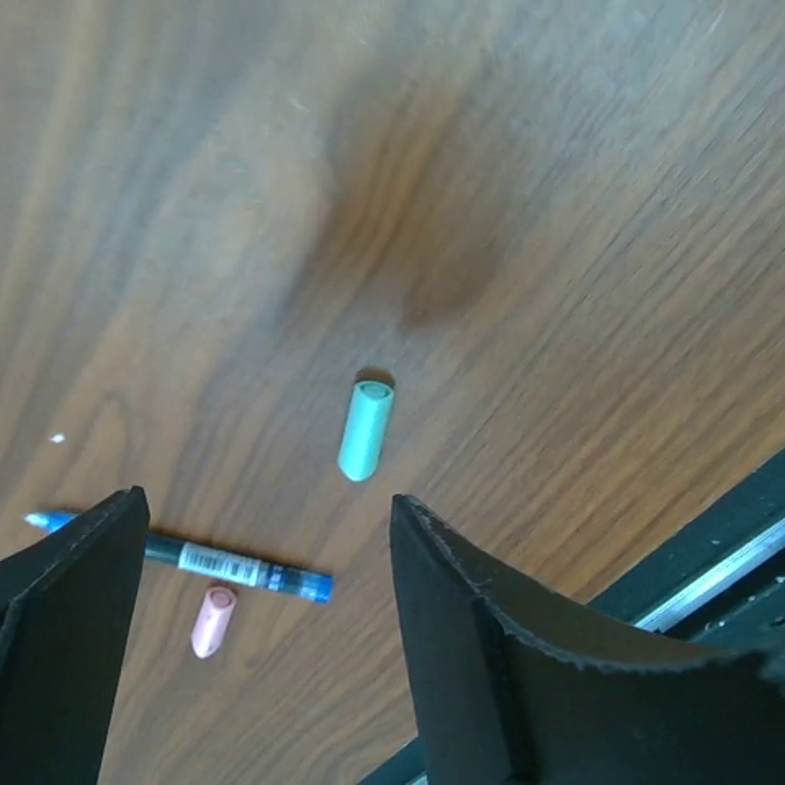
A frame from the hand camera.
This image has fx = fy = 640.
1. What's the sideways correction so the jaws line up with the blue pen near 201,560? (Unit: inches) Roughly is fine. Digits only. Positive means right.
-1
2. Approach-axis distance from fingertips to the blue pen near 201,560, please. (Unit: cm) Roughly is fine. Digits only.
3
